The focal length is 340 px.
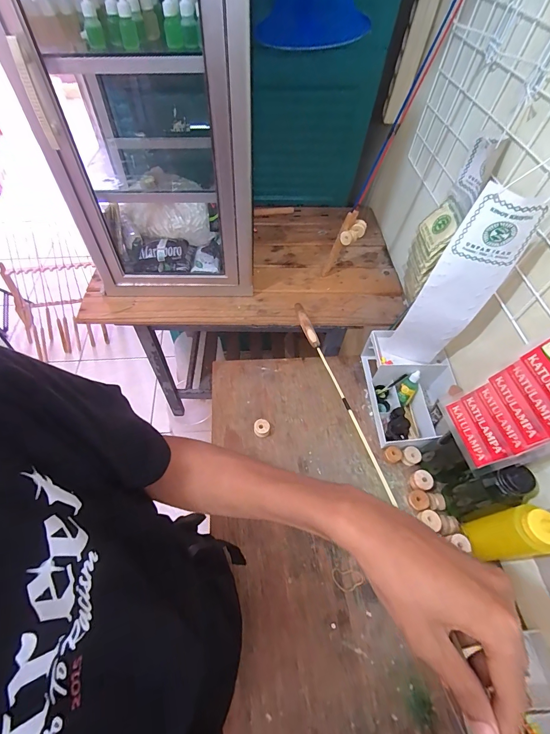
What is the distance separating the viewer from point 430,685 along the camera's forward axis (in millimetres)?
565

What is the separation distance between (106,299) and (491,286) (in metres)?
0.776

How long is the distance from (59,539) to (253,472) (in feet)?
0.504

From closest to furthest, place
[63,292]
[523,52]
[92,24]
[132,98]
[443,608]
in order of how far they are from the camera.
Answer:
[443,608] < [92,24] < [523,52] < [132,98] < [63,292]

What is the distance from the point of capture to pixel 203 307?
80.1cm

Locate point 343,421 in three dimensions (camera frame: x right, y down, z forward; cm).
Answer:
(14.1, 10.7, 76.0)

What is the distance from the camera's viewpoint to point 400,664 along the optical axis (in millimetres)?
573

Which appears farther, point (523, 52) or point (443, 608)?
point (523, 52)

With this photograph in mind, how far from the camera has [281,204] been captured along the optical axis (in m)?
1.006

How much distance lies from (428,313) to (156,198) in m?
0.549

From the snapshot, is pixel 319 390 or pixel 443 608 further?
pixel 319 390

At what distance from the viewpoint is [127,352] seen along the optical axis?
1.658 metres

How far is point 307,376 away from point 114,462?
0.553 metres

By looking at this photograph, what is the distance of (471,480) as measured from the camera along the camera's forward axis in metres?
0.625

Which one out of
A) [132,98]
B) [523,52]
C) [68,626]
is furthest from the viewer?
[132,98]

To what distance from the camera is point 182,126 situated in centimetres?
73.7

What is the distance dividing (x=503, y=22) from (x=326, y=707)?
1051 mm

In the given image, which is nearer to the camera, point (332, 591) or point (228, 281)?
point (332, 591)

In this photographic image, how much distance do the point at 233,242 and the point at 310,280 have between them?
0.772 feet

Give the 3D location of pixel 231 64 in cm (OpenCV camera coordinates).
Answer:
(-6.6, -45.1, 46.2)

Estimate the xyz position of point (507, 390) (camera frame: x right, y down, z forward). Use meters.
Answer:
(0.317, 0.027, 0.507)

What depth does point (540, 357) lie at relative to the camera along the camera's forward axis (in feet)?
1.500

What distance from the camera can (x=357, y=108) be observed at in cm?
83.5
